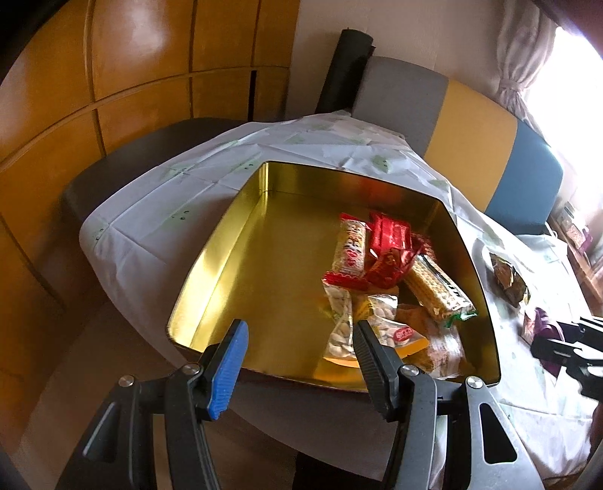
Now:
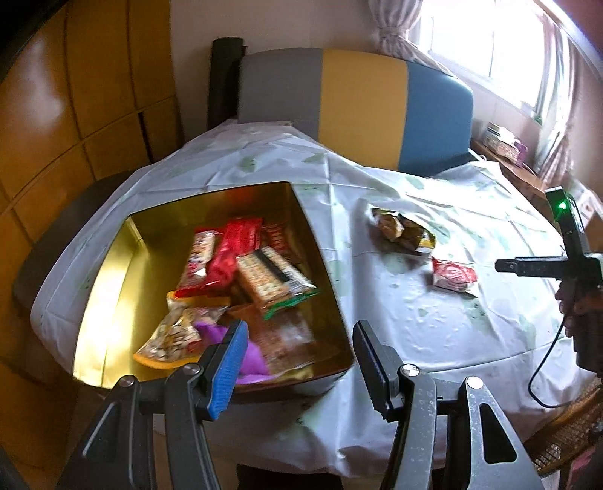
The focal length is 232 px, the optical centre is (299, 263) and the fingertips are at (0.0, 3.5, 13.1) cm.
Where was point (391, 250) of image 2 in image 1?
[499, 296]
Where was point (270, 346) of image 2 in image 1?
[436, 352]
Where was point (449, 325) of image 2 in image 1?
[525, 372]
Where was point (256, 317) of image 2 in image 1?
[425, 322]
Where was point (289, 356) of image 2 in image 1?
[447, 366]
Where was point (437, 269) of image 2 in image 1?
[527, 324]
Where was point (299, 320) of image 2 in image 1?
[455, 334]
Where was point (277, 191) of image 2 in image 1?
[426, 203]
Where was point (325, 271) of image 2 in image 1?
[483, 297]
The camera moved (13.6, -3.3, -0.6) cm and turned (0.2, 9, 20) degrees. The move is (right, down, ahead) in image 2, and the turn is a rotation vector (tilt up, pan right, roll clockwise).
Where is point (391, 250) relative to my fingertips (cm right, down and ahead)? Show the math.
Same point in image 1: (499, 296)
Lens distortion: too large to triangulate
Estimated depth ≈ 30.8 cm
Right of the camera ≈ 12.9 cm
Down from the camera ≈ -1.8 cm
From the fingertips = (right, down, depth) − fingertips = (12.9, -1.8, 30.8) − (0.0, 3.5, 13.1) = (12.9, -5.3, 17.7) cm
Between the fingers? no
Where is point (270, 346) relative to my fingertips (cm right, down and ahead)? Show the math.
Same point in image 1: (436, 352)
Lens distortion: too large to triangulate
Estimated depth ≈ 18.7 cm
Right of the camera ≈ -2.5 cm
Down from the camera ≈ 7.0 cm
From the fingertips = (right, down, depth) − fingertips = (-2.5, 7.0, 18.7) − (0.0, 3.5, 13.1) = (-2.5, 3.5, 5.6) cm
Between the fingers? no
